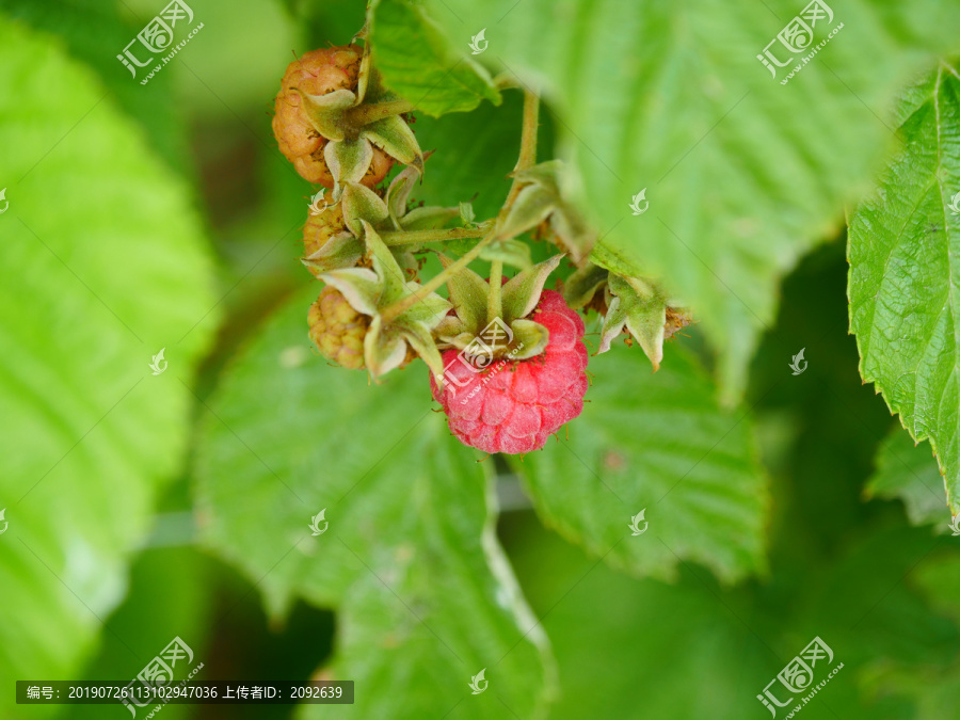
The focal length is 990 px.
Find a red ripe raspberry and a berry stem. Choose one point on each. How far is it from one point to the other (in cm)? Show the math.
Red ripe raspberry: pixel (520, 388), depth ≈ 11.5 cm
Berry stem: pixel (492, 233), depth ≈ 10.5 cm
Gap in the image plane ≈ 1.7 cm
Depth gap = 11.5 - 10.5 = 1.0 cm
Total distance = sqrt(gap in the image plane^2 + depth gap^2) = sqrt(1.7^2 + 1.0^2) = 2.0 cm
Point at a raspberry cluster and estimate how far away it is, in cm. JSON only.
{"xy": [475, 318], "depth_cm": 11.7}
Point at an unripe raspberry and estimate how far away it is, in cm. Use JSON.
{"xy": [299, 123], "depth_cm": 11.8}
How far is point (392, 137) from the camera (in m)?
0.118
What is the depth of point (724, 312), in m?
0.085
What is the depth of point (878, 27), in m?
0.091
